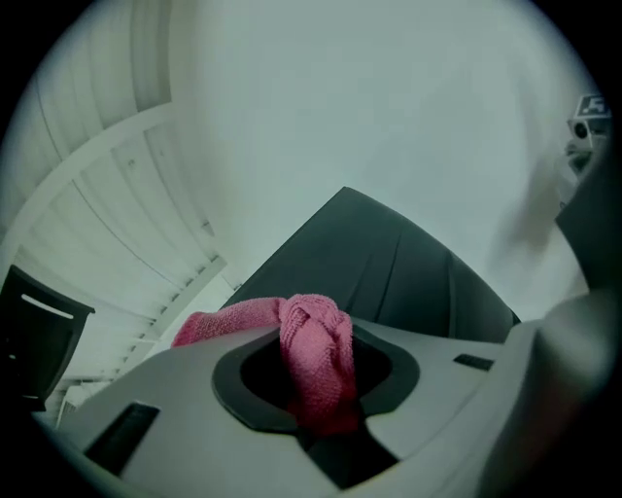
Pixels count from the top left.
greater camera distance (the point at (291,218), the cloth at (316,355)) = point at (291,218)
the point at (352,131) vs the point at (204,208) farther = point at (204,208)
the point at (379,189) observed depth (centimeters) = 31
